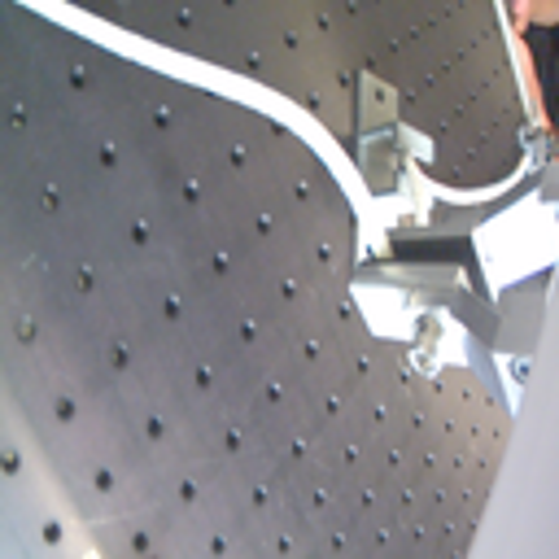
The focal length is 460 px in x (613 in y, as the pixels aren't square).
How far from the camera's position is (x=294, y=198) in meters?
0.206

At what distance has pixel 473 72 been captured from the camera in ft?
1.006

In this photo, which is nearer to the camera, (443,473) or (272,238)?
(272,238)

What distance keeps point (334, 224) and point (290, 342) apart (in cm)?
4.9

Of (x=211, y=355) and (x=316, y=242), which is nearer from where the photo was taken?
(x=211, y=355)

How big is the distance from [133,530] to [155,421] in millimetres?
33

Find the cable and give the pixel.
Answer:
(264, 98)

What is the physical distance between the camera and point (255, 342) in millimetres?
193

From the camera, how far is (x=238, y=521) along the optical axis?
0.186 meters

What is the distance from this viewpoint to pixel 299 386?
206mm

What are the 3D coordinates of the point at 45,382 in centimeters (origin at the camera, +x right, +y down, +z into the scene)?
(-7.9, 2.7, 14.3)

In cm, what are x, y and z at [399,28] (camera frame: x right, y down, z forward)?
(7.5, -11.4, 25.6)

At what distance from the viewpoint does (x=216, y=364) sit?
0.182 metres

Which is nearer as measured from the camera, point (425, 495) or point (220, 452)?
point (220, 452)

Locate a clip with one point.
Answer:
[382,120]

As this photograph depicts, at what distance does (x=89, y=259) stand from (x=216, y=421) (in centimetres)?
7.0

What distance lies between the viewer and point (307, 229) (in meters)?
0.211

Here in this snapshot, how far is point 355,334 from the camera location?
0.227 m

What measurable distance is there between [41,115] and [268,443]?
0.444 ft
